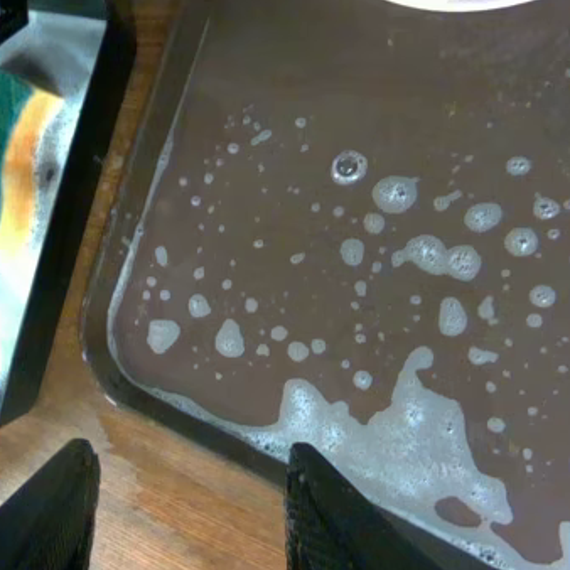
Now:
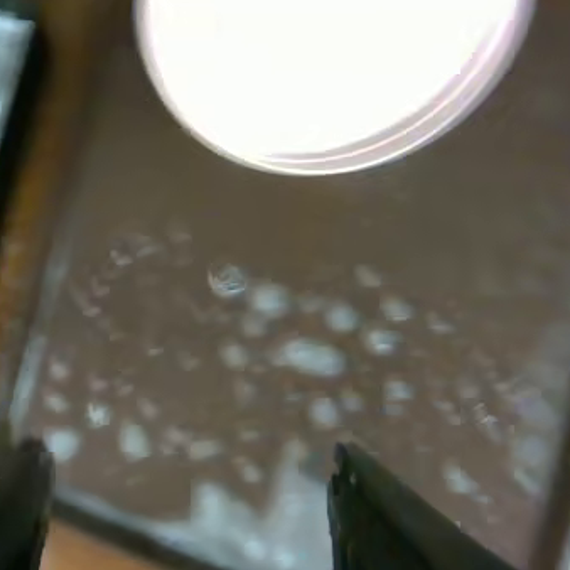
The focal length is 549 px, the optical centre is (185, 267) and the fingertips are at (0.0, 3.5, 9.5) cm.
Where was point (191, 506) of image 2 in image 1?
[288, 410]
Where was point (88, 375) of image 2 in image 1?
[188, 266]
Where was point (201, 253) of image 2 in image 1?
[321, 139]
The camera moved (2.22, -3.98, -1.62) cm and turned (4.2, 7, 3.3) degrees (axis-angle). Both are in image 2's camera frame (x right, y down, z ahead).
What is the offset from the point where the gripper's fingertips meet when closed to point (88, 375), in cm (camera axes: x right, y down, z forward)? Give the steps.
Same point in image 1: (188, 266)
Lens distortion: small
Without the rotation = (188, 266) rotated by (-4.2, -7, -3.3) degrees = (122, 308)
Parallax in y = 308 - 375 = -67 px
Pixels from centre = 308 - 267 = 41 px
Depth = (focal length * move down - pixels from centre * move ahead) / parallax = (549 * (-3.98) - 41 * (-1.62)) / (-67) = (-2185.02 - (-66.42)) / (-67) = -2118.6 / (-67) = 31.6 cm
Right of the camera = (x - centre x) * depth / focal length = (88 - 185) * 31.6 / 549 = -5.6 cm
Down from the camera = (y - centre y) * depth / focal length = (375 - 267) * 31.6 / 549 = 6.2 cm
Offset = (right, down, depth) - fingertips = (-5.6, 6.2, 31.6) - (0.0, 3.5, 9.5) = (-5.6, 2.7, 22.1) cm
Between the fingers? no
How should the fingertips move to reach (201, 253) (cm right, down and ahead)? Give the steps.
Same point in image 1: (321, 139)
Lens distortion: small
Without the rotation = (321, 139) rotated by (-4.2, -7, -3.3) degrees = (244, 178)
Parallax in y = 178 - 253 = -75 px
Pixels from centre = 178 - 267 = -89 px
Depth = (focal length * move down - pixels from centre * move ahead) / parallax = (549 * (-3.98) - (-89) * (-1.62)) / (-75) = (-2185.02 - 144.18) / (-75) = -2329.2 / (-75) = 31.1 cm
Right of the camera = (x - centre x) * depth / focal length = (201 - 185) * 31.1 / 549 = 0.9 cm
Down from the camera = (y - centre y) * depth / focal length = (253 - 267) * 31.1 / 549 = -0.8 cm
Offset = (right, down, depth) - fingertips = (0.9, -0.8, 31.1) - (0.0, 3.5, 9.5) = (0.9, -4.3, 21.6) cm
Between the fingers? no
